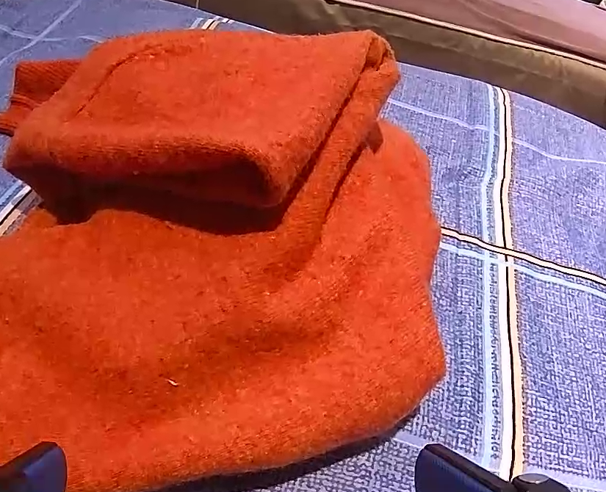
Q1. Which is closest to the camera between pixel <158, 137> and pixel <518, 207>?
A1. Pixel <158, 137>

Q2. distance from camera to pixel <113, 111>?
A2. 23 cm

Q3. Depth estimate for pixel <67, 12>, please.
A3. 50 cm

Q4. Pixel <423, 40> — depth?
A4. 82 cm

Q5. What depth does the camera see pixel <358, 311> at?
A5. 22 cm

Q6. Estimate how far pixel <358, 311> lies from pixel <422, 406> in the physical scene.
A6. 6 cm

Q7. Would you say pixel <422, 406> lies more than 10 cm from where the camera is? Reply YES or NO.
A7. YES

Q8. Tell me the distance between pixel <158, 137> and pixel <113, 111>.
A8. 4 cm

